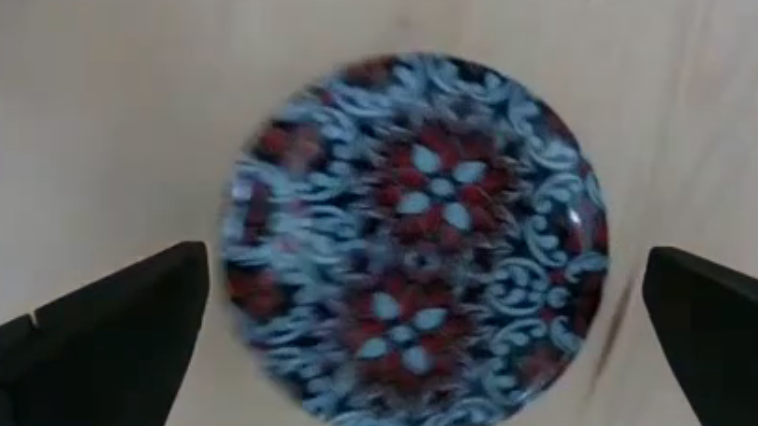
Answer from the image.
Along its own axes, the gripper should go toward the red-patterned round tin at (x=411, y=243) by 0.1in left and 0.4in up.
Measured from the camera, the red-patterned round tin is 3.7in away.
